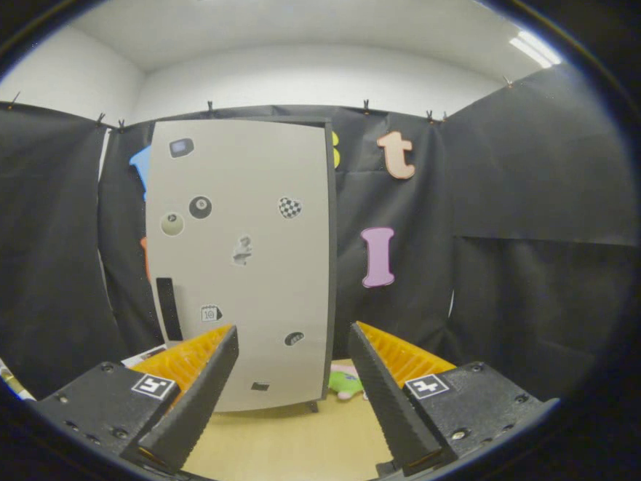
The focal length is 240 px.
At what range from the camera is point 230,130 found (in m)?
0.38

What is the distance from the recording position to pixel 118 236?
0.91 m

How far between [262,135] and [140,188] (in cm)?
100.5

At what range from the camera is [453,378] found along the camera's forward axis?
70 millimetres

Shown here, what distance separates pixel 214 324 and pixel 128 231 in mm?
988

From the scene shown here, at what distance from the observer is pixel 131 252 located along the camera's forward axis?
0.93 m

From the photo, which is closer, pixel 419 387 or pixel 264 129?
pixel 419 387

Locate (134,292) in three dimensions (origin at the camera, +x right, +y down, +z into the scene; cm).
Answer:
(-93.1, 31.0, 91.1)

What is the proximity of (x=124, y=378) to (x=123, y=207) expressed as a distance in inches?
52.11

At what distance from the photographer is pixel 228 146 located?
1.239 ft

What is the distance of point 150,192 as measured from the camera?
1.047ft

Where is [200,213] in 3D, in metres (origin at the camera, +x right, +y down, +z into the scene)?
(-0.200, -0.053, 0.363)

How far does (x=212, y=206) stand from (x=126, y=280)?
3.296ft

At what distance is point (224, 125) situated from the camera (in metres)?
0.37

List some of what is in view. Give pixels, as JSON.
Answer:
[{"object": "sticker-covered shoe cabinet door", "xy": [242, 262]}]

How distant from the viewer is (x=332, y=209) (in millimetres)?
485
